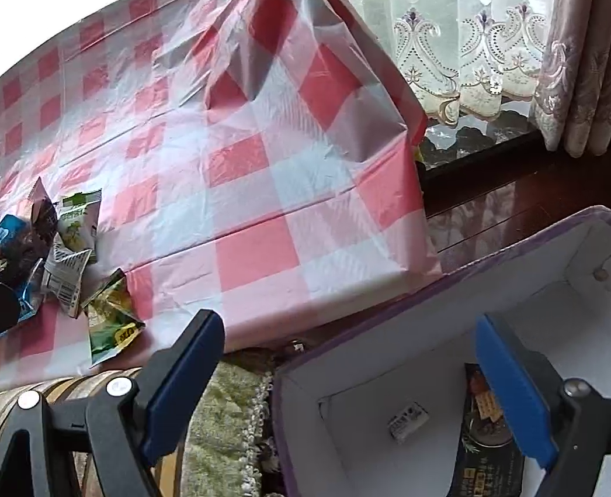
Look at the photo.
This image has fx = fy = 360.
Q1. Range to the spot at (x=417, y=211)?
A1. 22.4 centimetres

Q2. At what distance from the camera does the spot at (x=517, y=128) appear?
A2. 97.4 centimetres

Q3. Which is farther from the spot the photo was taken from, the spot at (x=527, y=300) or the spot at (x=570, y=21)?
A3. The spot at (x=570, y=21)

